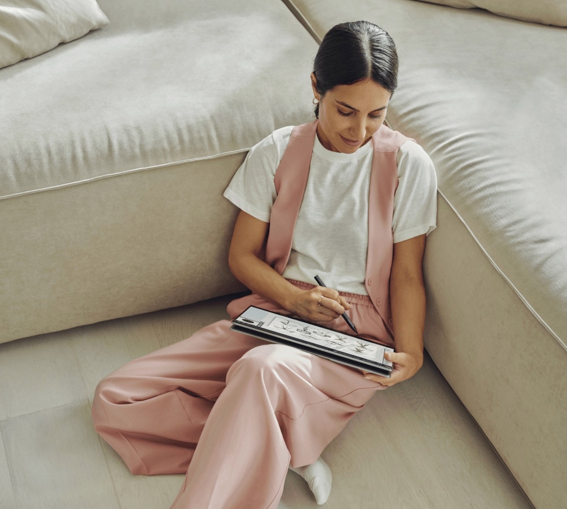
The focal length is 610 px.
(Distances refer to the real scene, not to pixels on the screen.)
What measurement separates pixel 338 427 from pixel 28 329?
0.73 metres

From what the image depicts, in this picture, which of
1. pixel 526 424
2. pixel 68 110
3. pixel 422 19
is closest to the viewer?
pixel 526 424

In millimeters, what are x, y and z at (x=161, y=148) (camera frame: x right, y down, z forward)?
(-246, -215, 1251)

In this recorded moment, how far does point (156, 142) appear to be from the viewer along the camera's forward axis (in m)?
1.25

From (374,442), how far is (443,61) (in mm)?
881

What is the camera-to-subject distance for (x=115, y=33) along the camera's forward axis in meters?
1.52

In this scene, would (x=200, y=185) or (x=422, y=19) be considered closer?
(x=200, y=185)

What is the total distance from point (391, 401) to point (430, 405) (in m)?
0.08

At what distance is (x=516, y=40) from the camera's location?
154 cm

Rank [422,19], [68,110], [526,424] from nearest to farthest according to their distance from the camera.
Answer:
[526,424]
[68,110]
[422,19]

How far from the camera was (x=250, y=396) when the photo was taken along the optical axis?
3.37ft

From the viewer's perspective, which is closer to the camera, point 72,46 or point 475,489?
point 475,489

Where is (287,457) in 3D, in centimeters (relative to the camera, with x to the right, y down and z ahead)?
(1, 35, 105)

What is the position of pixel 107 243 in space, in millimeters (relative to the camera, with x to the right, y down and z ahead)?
(-375, -24, 1315)

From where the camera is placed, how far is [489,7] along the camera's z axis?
1.63 meters

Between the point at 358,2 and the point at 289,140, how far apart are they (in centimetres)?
65

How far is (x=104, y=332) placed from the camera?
1478 millimetres

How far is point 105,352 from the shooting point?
1.43 meters

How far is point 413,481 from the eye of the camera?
119 cm

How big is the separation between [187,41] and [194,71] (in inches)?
5.7

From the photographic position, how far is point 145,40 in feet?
4.89

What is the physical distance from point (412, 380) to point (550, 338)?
0.46 m
